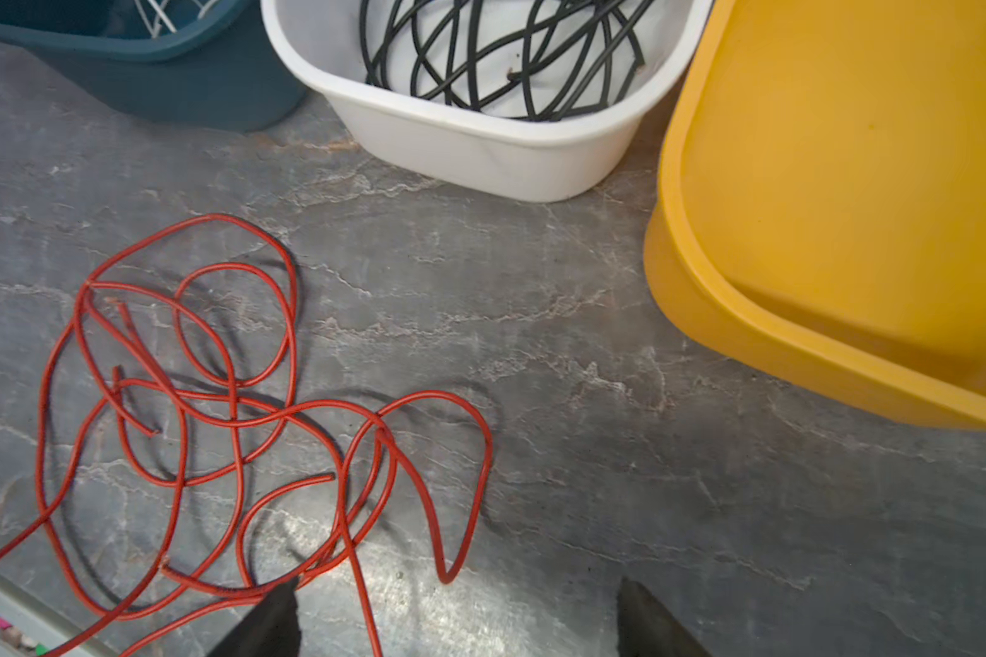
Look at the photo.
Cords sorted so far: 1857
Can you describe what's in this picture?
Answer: Tangled red cords lie on a grey, marble-patterned surface beside a dark teal bin, a white bin holding black cords, and a yellow bin, with two dark gripper tips at the bottom edge.
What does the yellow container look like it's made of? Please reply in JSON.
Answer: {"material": "plastic"}
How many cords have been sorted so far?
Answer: 1857 cords
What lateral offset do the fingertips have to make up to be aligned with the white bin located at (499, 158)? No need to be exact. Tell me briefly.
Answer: Approximately 18 millimetres to the right.
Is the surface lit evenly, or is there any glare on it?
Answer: It isn't quite even, as there's a patch of bright glare near the bottom of the view.
